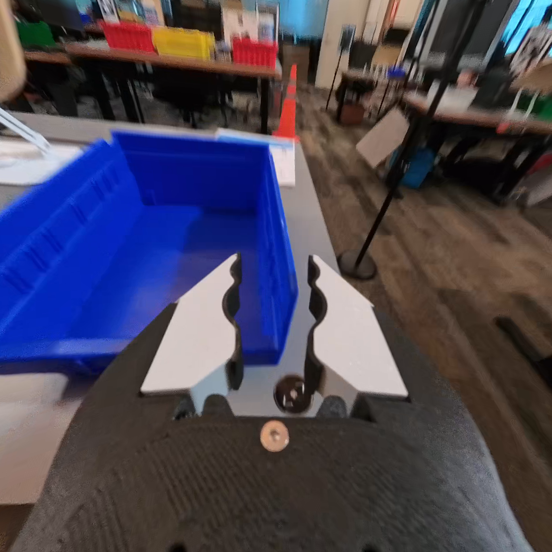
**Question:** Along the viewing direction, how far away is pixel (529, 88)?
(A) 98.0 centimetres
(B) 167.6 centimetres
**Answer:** B

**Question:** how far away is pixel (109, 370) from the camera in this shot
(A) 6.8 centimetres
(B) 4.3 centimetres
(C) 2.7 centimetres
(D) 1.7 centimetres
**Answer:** A

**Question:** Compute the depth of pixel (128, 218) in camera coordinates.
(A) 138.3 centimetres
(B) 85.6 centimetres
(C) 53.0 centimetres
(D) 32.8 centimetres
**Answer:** D

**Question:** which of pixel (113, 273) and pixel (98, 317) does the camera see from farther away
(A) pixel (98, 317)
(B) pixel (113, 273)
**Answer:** B

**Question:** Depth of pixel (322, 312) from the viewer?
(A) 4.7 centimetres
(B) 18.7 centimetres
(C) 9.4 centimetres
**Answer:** C

